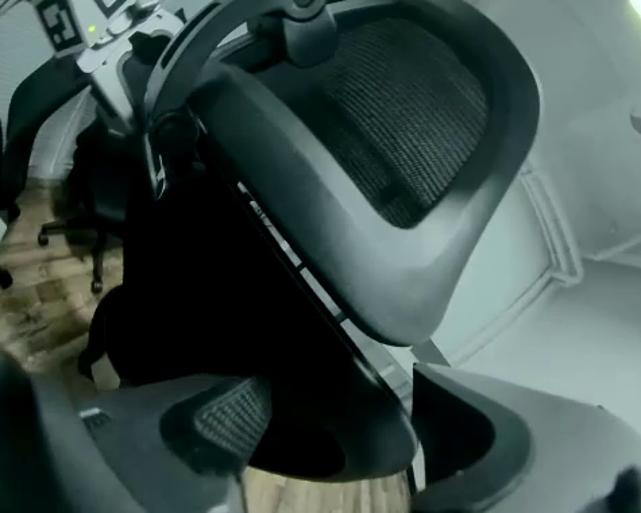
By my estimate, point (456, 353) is 2.08 meters from the camera.
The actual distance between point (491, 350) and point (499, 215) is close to 1.70 meters.
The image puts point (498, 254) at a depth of 1.87 meters.
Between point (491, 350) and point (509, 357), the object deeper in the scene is point (491, 350).
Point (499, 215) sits 1.81 meters from the camera.
